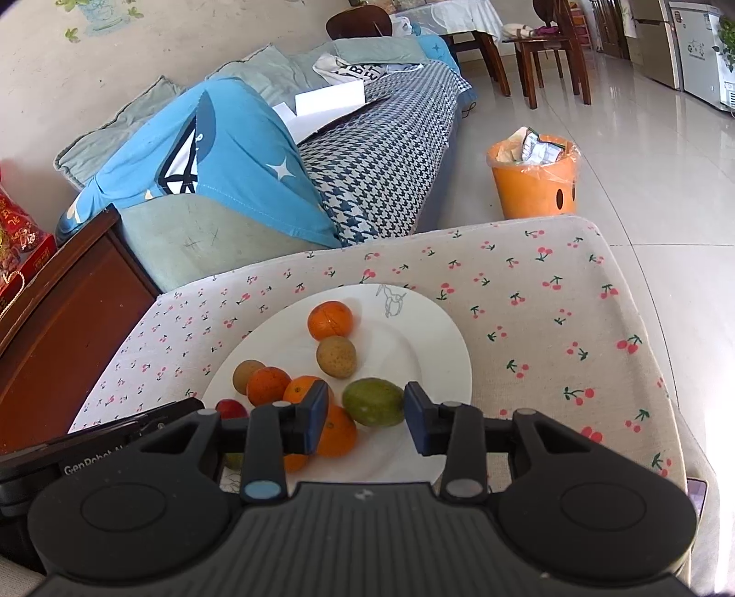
**Question:** what depth is the spot at pixel (163,372) at
**Answer:** ~0.321 m

**Question:** What's the distance from my viewpoint to the spot at pixel (116,243)?
**Answer:** ~0.421 m

**Question:** How much distance separates the camera from the spot at pixel (545,293)?
**Answer:** ~0.213 m

**Question:** In this picture, how far from the camera is the spot at pixel (601,376)?
**Answer:** ~0.154 m

